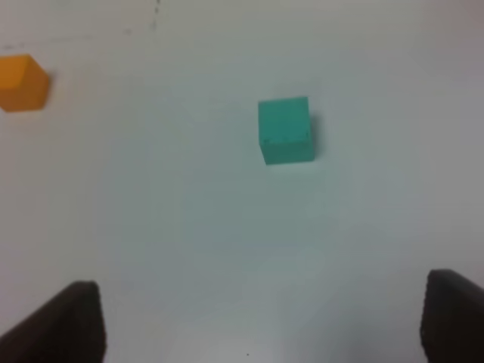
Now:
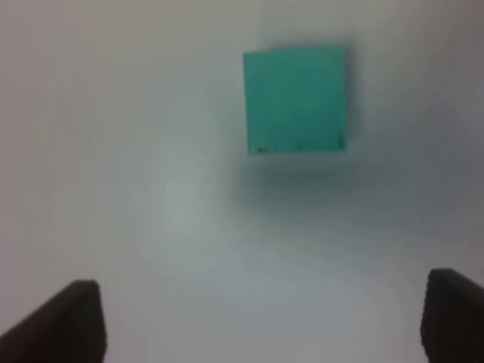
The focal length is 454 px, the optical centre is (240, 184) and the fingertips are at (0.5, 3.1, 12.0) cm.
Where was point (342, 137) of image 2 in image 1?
[309, 132]
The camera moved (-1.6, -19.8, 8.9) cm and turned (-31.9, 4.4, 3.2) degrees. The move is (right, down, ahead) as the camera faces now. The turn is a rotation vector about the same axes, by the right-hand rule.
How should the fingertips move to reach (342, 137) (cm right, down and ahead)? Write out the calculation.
Same point in image 1: (309, 132)
Lens distortion: small
Corrected for the turn = (309, 132) rotated by (31.9, -4.4, -3.2) degrees = (274, -178)
Disparity in y = -178 - 137 = -315 px
Pixels from centre = -178 - 184 = -362 px
Depth = (focal length · move down - pixels from centre · move ahead) / disparity = (454 · (-19.8) - (-362) · 8.9) / (-315) = (-8989.2 - (-3221.8)) / (-315) = -5767.4 / (-315) = 18.3 cm
Right of the camera = (x - centre x) · depth / focal length = (342 - 240) · 18.3 / 454 = 4.1 cm
Down from the camera = (y - centre y) · depth / focal length = (137 - 184) · 18.3 / 454 = -1.9 cm
Offset = (right, down, depth) - fingertips = (4.1, -1.9, 18.3) - (0.5, 3.1, 12.0) = (3.6, -5.0, 6.3) cm
Would the fingertips close on that exact spot? no
